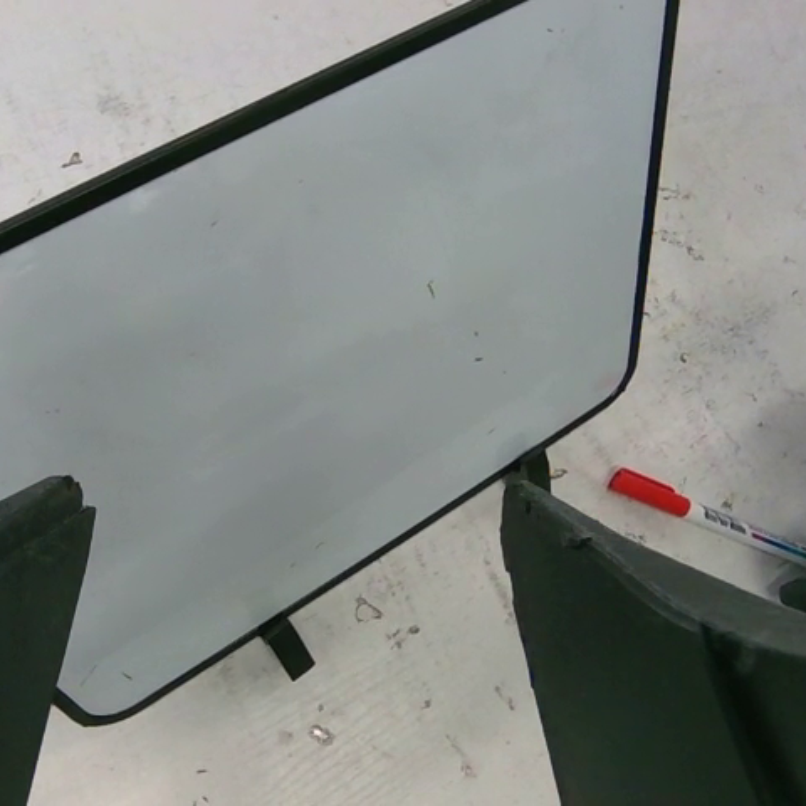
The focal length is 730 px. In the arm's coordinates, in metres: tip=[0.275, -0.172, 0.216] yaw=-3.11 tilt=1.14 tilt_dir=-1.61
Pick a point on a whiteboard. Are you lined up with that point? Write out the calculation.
Whiteboard: pixel (279, 319)
Going straight down, the gripper lands at: (251, 540)
Gap right in the picture ~ 0.003 m
Gap up in the picture ~ 0.063 m
Picture right, in the arm's axes = (cos(yaw), sin(yaw)) = (cos(-3.11), sin(-3.11)) = (-1.000, -0.032)
Picture up, in the arm's axes = (-sin(yaw), cos(yaw)) = (0.032, -1.000)
Move = gap right * picture right + gap up * picture up = 0.003 * (-1.000, -0.032) + 0.063 * (0.032, -1.000) = (-0.001, -0.063) m
Goal = tip + move = (0.275, -0.172) + (-0.001, -0.063) = (0.274, -0.235) m
Distance to move = sqrt((-0.001)**2 + (-0.063)**2) = 0.063 m
Lined up (within 0.02 m)? 0.063 >= 0.02, so no
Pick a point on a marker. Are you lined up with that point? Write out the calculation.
Marker: pixel (699, 516)
Going straight down, the gripper lands at: (251, 540)
Gap right in the picture ~ 0.239 m
Gap up in the picture ~ 0.021 m
Picture right, in the arm's axes = (cos(yaw), sin(yaw)) = (cos(-3.11), sin(-3.11)) = (-1.000, -0.032)
Picture up, in the arm's axes = (-sin(yaw), cos(yaw)) = (0.032, -1.000)
Move = gap right * picture right + gap up * picture up = 0.239 * (-1.000, -0.032) + 0.021 * (0.032, -1.000) = (-0.238, -0.029) m
Goal = tip + move = (0.275, -0.172) + (-0.238, -0.029) = (0.037, -0.201) m
Distance to move = sqrt((-0.238)**2 + (-0.029)**2) = 0.240 m
Lined up (within 0.02 m)? 0.240 >= 0.02, so no
